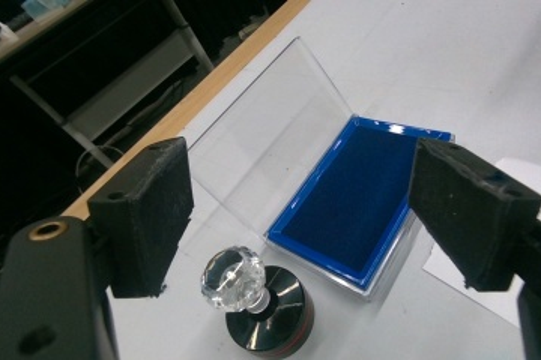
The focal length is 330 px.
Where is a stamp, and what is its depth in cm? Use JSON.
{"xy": [256, 299], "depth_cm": 16.8}
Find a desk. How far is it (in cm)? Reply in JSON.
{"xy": [492, 68], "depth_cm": 28.7}
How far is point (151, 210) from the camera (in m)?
0.079
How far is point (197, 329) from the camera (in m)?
0.229
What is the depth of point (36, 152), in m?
1.434
